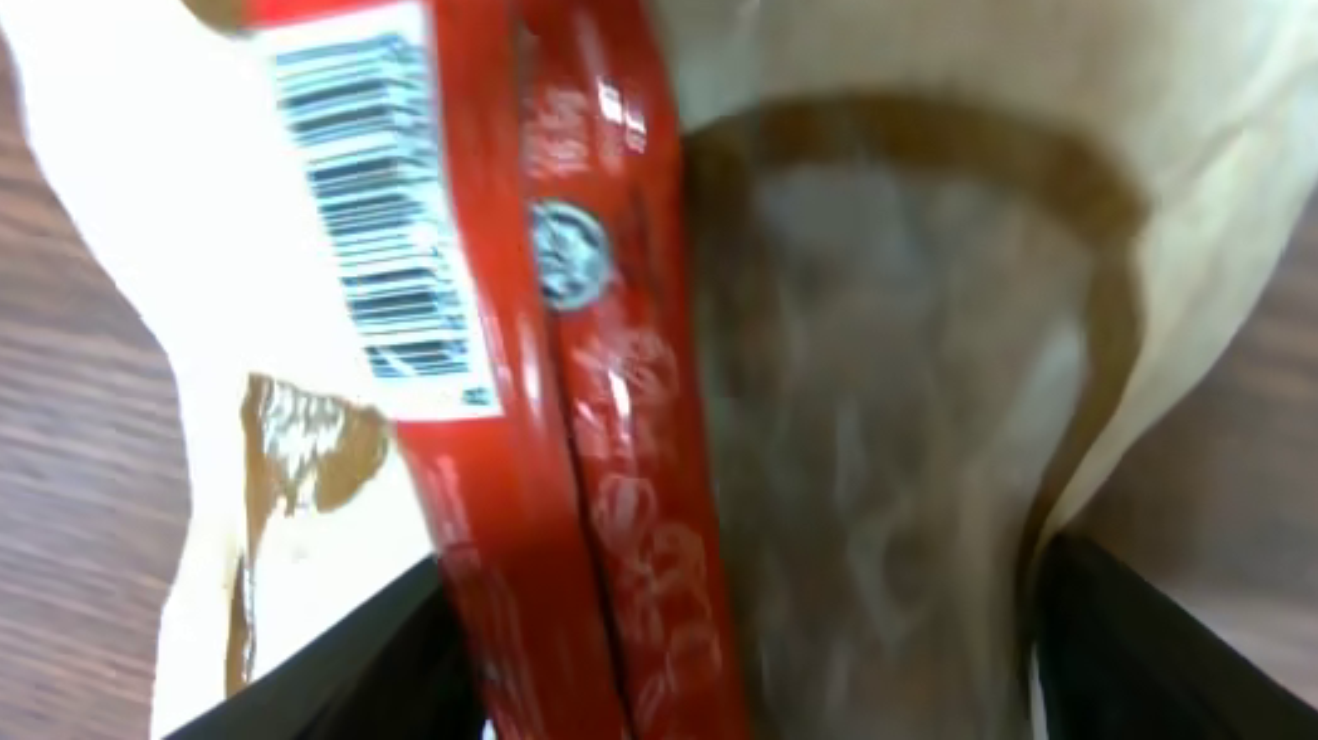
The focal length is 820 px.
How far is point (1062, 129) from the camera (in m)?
0.081
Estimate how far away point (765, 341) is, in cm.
8.3
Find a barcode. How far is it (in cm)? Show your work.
Pixel: (353, 71)
Edge pixels: (339, 15), (424, 419)
Apparent span = √((424 - 339)² + (419 - 15)²) = 413 px
True span ≈ 3.3 cm
Distance from the camera = focal length · true span / apparent span = 820 · 3.3 / 413 = 6.6 cm
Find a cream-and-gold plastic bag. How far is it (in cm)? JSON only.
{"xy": [1037, 44], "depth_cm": 7.9}
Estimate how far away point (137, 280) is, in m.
0.110
